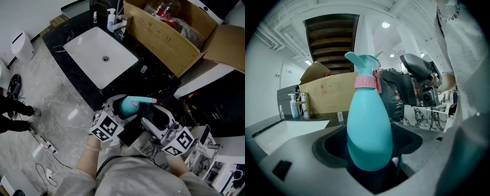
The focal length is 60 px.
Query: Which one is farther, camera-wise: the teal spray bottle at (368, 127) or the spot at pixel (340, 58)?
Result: spot at pixel (340, 58)
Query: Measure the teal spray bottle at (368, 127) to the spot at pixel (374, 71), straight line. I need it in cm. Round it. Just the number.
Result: 7
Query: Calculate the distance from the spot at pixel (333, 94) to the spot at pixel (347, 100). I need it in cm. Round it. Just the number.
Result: 11
